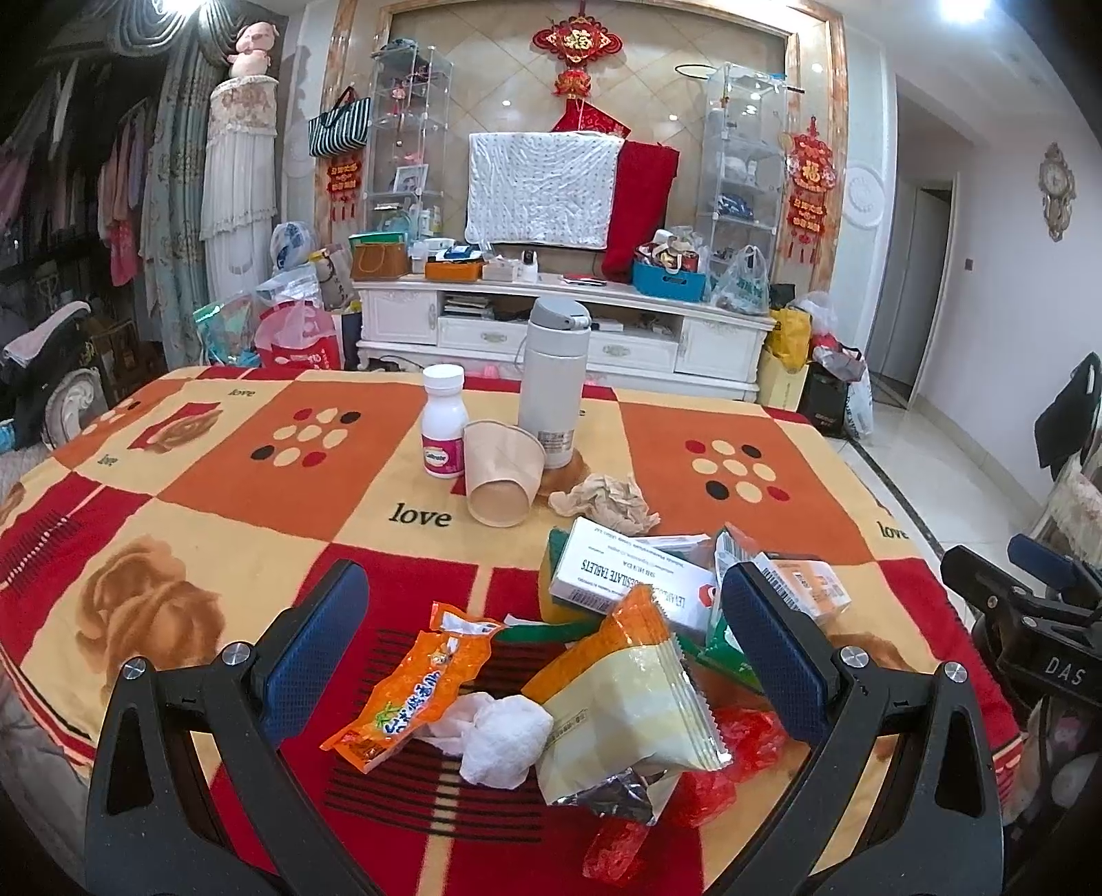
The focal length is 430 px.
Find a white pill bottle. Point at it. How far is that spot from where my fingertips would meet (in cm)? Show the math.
Where the fingertips would meet: pixel (545, 562), depth ≈ 13.1 cm
White pill bottle: pixel (444, 428), depth ≈ 41.5 cm
Forward = object depth − fingertip depth = 41.5 − 13.1 = 28.4 cm
Right of the fingertips ≈ -10.0 cm
Down from the fingertips ≈ -5.8 cm
Distance = √(forward² + right² + down²) = √(28.4² + (-10.0)² + (-5.8)²) = 30.7 cm
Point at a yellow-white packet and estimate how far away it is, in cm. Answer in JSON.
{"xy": [620, 697], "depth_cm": 14.8}
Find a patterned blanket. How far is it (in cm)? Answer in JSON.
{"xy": [206, 482], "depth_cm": 37.8}
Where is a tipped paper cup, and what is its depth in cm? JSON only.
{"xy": [498, 475], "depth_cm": 35.9}
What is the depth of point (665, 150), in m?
1.62
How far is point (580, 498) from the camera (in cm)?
39.0
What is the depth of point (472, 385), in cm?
65.2
